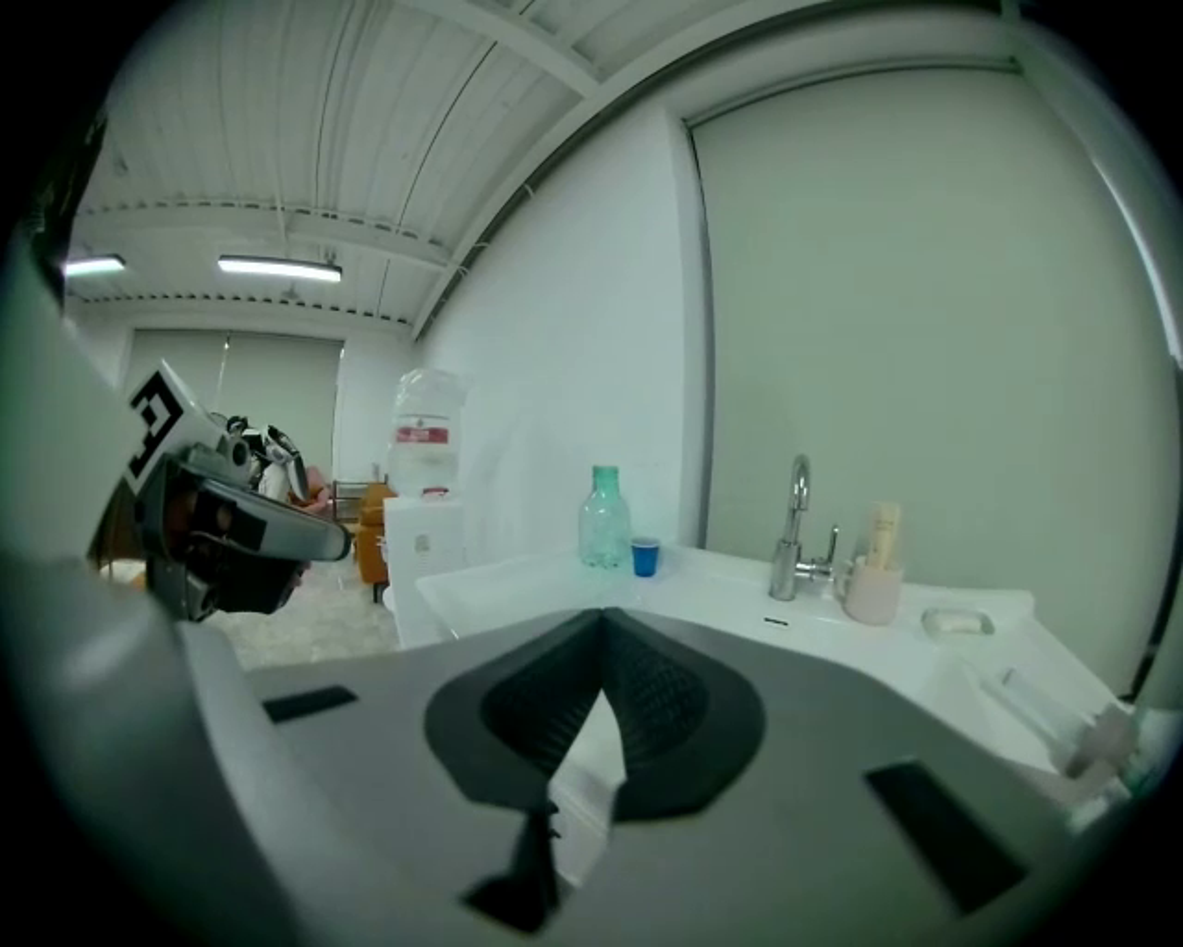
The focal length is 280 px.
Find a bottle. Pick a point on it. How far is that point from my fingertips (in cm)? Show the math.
Where the fingertips would meet: at (579, 599), depth ≈ 10.7 cm
Bottle: at (601, 518), depth ≈ 63.7 cm
Forward = object depth - fingertip depth = 63.7 - 10.7 = 53.0 cm
Right of the fingertips ≈ 1.9 cm
Down from the fingertips ≈ 6.4 cm
Distance = √(forward² + right² + down²) = √(53.0² + 1.9² + 6.4²) = 53.4 cm
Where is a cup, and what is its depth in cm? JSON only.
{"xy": [644, 555], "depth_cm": 58.5}
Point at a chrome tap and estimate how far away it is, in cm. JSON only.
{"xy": [784, 568], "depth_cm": 42.6}
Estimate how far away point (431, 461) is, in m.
0.955
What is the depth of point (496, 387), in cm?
142.5
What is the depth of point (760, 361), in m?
0.631
